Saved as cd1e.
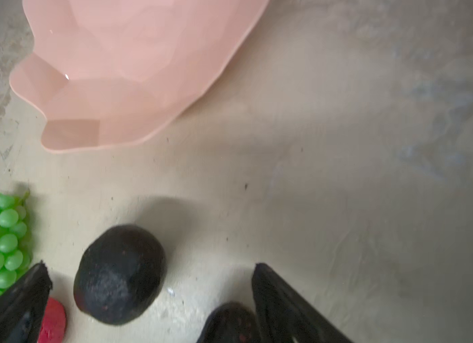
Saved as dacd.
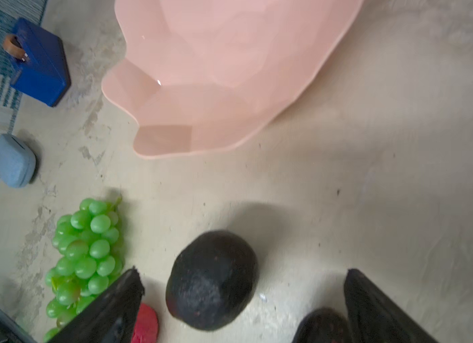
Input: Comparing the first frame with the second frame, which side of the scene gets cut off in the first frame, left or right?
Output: left
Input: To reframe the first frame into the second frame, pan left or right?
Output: left
